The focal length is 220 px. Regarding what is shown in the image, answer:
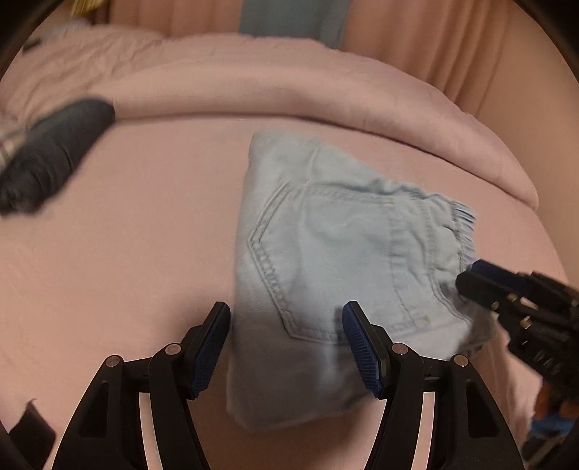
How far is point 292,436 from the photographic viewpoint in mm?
84

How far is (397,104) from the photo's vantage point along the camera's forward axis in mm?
306

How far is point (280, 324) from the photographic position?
0.373 ft

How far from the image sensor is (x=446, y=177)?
29.0 cm

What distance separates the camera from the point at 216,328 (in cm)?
9.0

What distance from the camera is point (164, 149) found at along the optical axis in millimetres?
215

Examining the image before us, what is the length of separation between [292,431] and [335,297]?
8.0cm

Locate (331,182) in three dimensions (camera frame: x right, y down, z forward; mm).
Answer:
(31, -50, 166)

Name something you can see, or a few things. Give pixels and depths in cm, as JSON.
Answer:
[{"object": "pink bed sheet", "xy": [144, 253], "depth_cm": 13.6}, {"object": "light blue denim pants", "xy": [325, 253], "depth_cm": 13.8}]

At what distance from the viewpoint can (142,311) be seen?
11.2 cm

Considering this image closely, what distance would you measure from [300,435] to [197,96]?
1.279ft

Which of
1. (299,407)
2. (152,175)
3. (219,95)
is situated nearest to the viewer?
(299,407)

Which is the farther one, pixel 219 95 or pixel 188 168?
pixel 219 95

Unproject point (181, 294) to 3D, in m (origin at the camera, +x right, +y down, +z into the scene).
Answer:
(-0.067, 0.029, 0.125)

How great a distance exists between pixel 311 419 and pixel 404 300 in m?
0.092

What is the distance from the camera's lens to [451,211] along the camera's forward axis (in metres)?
0.168

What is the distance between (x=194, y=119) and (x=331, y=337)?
322mm

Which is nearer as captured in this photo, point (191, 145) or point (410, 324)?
point (410, 324)
